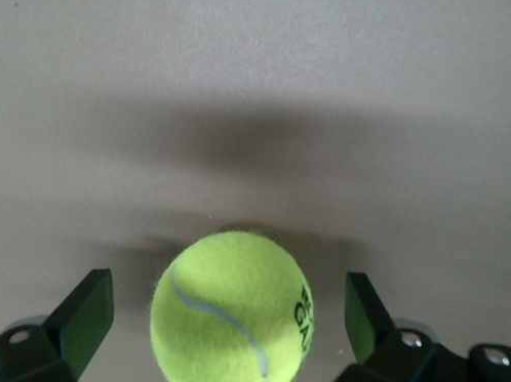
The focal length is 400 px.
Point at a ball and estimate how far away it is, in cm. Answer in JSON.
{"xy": [232, 309], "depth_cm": 14.3}
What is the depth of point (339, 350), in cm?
19.9
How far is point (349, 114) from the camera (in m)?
0.183
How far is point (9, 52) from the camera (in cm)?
18.4
